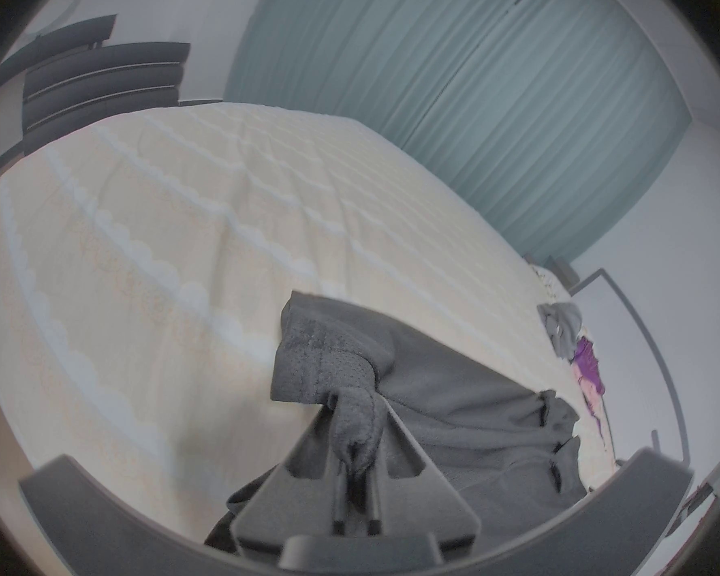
Q1. Can you see whether the spot at pixel (181, 414) or the spot at pixel (189, 228) is farther from the camera?
A1. The spot at pixel (189, 228).

Q2. How far is it from the spot at pixel (181, 414) over to the spot at pixel (417, 140)?
A2. Approx. 1.625 m.

Q3. Is the spot at pixel (205, 331) nearer to the point the photo was taken from than the spot at pixel (417, 140)? Write 1 for yes and 0 for no.
A3. 1

Q4. Say which is nearer to the lens: the spot at pixel (497, 302) or the spot at pixel (395, 128).
A4. The spot at pixel (497, 302).

Q5. Need depth of the spot at pixel (222, 285) from the camera.
A5. Approx. 0.123 m.

Q6. The spot at pixel (205, 331) to the spot at pixel (395, 128), how far?
A6. Approx. 1.588 m.

Q7. Could you work out the distance between the spot at pixel (497, 302) and the spot at pixel (222, 285)?
A7. Approx. 0.452 m.

